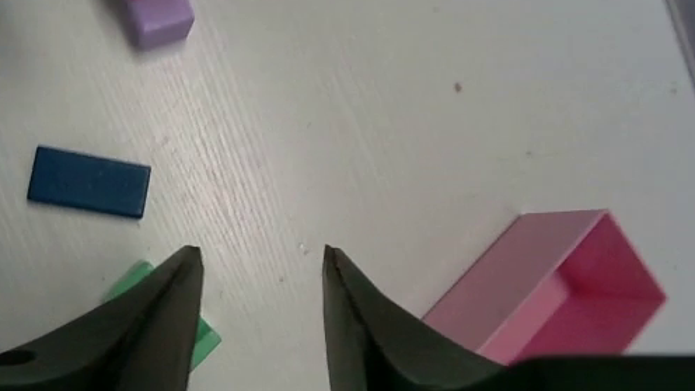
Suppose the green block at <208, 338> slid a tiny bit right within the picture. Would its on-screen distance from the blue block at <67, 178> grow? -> yes
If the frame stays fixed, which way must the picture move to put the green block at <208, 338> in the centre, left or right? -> right
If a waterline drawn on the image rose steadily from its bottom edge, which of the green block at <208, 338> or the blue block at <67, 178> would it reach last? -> the blue block
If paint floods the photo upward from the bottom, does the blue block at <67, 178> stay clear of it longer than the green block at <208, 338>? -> yes
